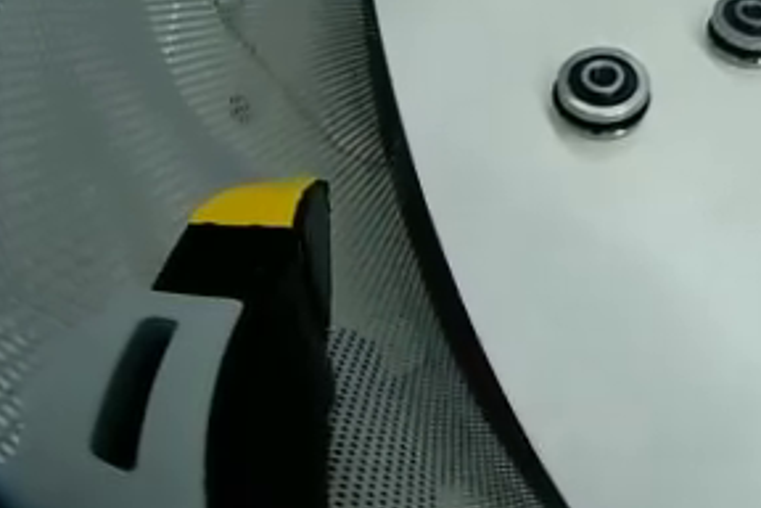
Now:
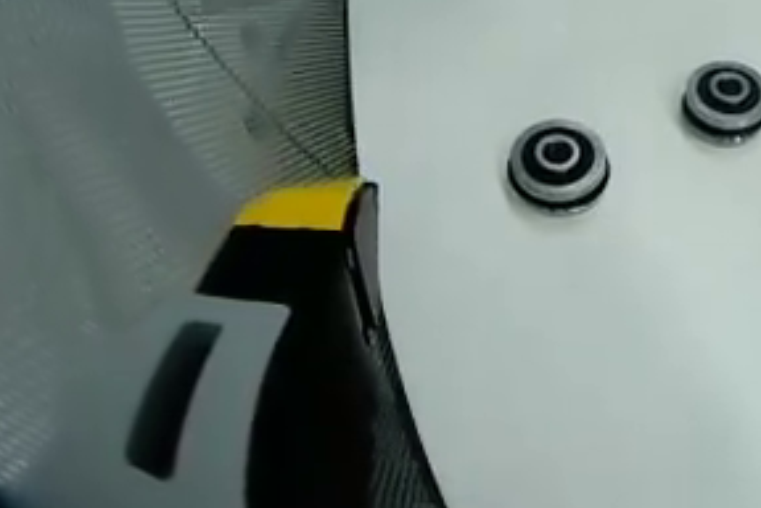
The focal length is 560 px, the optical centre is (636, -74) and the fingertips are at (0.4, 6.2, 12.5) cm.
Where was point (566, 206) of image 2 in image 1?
[612, 128]
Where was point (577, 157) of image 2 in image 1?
[622, 80]
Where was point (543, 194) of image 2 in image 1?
[590, 116]
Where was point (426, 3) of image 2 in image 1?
out of view
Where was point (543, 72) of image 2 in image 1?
[570, 5]
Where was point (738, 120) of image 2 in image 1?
out of view
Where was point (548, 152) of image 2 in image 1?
[594, 76]
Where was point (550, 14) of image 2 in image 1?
out of view
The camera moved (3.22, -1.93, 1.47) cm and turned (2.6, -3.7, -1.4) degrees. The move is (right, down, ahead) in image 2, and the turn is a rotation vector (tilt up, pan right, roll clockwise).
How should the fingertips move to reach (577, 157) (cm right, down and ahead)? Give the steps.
In image 1: (622, 80)
Lens distortion: significant, but it mostly cancels in the depth
Corrected for the turn = (622, 80) rotated by (-2.6, 3.7, 1.4) degrees = (654, 108)
Parallax in x = 654 - 577 = 77 px
Pixels from centre = 654 - 636 = 18 px
Depth = (focal length · move right - pixels from centre · move ahead) / parallax = (560 · 3.22 - 18 · 1.47) / 77 = (1803.2 - 26.46) / 77 = 1776.74 / 77 = 23.1 cm
Right of the camera ≈ -2.6 cm
Down from the camera ≈ 10.1 cm
Offset = (right, down, depth) - fingertips = (-2.6, 10.1, 23.1) - (0.4, 6.2, 12.5) = (-3.0, 3.9, 10.6) cm
If I closed now, would that point be between the fingertips? no
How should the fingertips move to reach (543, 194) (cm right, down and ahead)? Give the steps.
In image 1: (590, 116)
Lens distortion: too large to triangulate
Depth by eye ≈ 20.8 cm
Right of the camera ≈ -3.8 cm
Down from the camera ≈ 10.9 cm
Offset = (right, down, depth) - fingertips = (-3.8, 10.9, 20.8) - (0.4, 6.2, 12.5) = (-4.2, 4.7, 8.3) cm
If I closed now, would that point be between the fingertips? no
